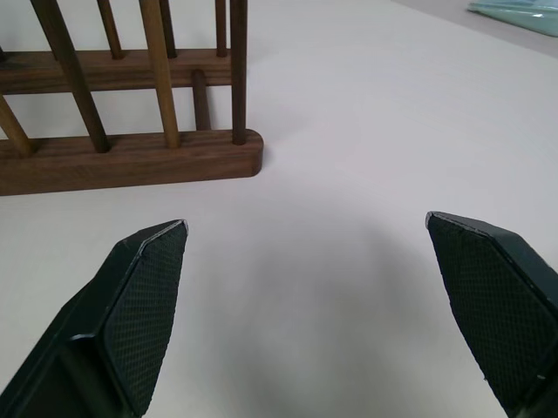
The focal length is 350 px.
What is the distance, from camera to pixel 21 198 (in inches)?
7.03

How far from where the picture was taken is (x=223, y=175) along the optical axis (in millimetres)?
197

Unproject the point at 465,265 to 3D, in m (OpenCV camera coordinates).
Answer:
(0.045, 0.014, 0.083)

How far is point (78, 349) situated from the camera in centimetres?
5.6

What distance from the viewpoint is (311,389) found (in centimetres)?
12.5

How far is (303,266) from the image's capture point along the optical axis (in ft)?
0.521

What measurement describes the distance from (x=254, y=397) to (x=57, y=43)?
16.0cm

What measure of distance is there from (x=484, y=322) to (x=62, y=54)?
177 millimetres

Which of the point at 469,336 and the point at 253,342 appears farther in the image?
the point at 253,342

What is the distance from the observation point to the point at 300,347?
13.5 cm

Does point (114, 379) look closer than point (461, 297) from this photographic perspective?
Yes

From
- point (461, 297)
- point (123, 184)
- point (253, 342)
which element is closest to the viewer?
point (461, 297)

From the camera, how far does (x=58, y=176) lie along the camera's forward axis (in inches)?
6.97

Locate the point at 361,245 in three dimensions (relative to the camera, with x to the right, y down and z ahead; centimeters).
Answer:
(4.1, 1.7, 16.5)

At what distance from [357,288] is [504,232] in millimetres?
80

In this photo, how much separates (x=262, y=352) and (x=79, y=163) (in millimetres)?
132

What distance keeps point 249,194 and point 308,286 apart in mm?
64

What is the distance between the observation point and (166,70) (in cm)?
15.6

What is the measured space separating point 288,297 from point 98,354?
0.098 meters

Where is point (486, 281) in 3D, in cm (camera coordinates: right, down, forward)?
(4.6, 1.6, 7.4)

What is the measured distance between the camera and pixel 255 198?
0.189m

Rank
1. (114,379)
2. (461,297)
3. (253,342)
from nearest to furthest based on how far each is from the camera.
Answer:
(114,379)
(461,297)
(253,342)

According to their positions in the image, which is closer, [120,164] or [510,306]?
[510,306]
